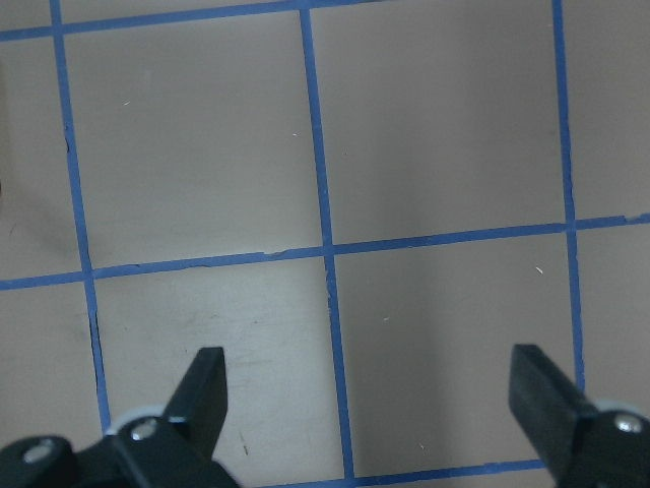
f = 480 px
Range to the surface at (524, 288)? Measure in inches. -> 18.5 in
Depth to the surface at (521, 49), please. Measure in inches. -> 18.0 in
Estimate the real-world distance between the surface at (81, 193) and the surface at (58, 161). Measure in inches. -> 1.5 in
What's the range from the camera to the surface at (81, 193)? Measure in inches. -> 18.3 in
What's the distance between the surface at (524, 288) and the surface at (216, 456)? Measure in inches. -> 13.9 in
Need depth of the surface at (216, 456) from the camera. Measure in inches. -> 18.9 in
